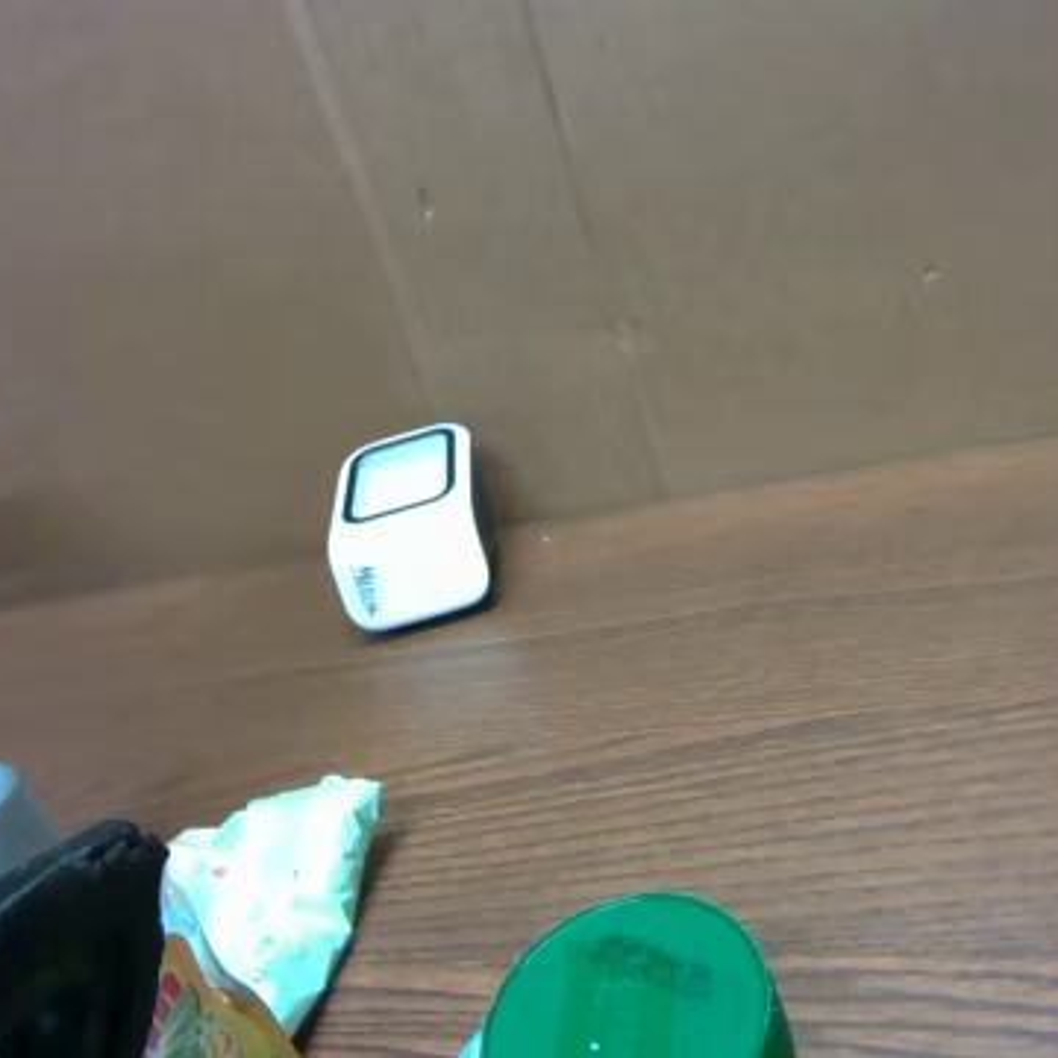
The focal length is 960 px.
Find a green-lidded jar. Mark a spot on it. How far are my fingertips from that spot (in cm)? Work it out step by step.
Where the fingertips would meet: pixel (659, 875), depth ~ 9.5 cm
Green-lidded jar: pixel (642, 983), depth ~ 20.9 cm
Ahead = object depth - fingertip depth = 20.9 - 9.5 = 11.4 cm
Right of the fingertips ~ -0.4 cm
Down from the fingertips ~ 6.6 cm
Straight-line distance = sqrt(ahead**2 + right**2 + down**2) = sqrt(11.4**2 + (-0.4)**2 + 6.6**2) = 13.2 cm
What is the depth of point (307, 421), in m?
0.696
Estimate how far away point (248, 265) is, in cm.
64.6
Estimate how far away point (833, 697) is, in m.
0.416
